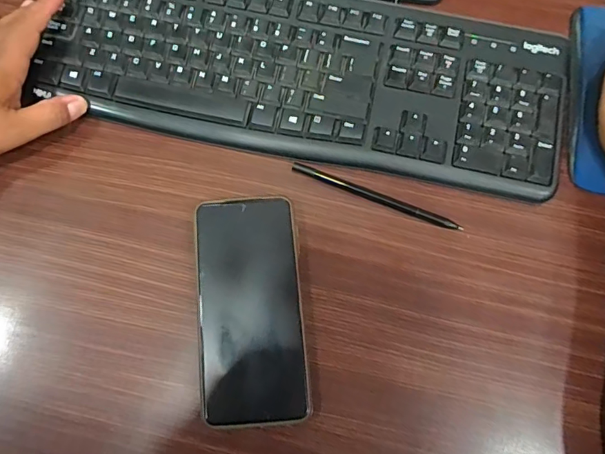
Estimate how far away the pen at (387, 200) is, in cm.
36.4
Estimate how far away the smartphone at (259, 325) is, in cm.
34.3
